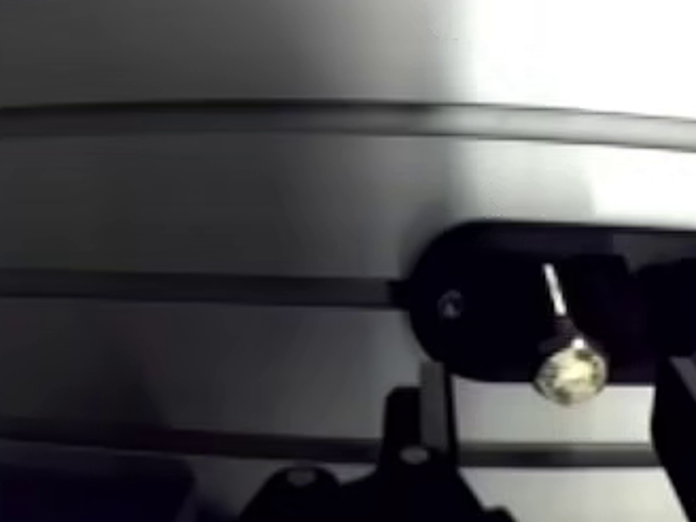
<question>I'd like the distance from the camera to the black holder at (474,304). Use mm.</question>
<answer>221</answer>
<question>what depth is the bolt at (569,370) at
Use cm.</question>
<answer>18.0</answer>
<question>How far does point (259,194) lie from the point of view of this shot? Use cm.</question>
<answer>22.9</answer>
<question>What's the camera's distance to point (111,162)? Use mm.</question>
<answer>230</answer>
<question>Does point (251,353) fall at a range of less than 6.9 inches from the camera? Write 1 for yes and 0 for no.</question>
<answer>0</answer>
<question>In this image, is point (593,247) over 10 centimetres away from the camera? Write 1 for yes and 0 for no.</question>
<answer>1</answer>
